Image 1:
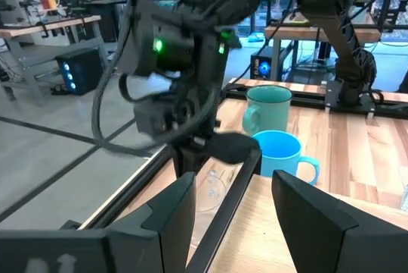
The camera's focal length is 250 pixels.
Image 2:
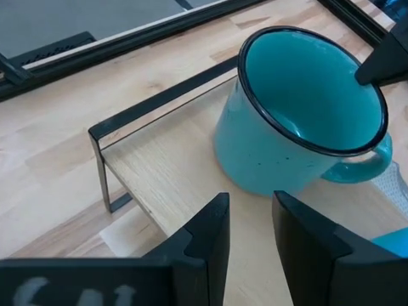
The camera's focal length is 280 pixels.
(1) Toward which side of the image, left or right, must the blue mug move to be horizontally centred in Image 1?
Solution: left
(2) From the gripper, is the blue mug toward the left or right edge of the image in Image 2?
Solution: right
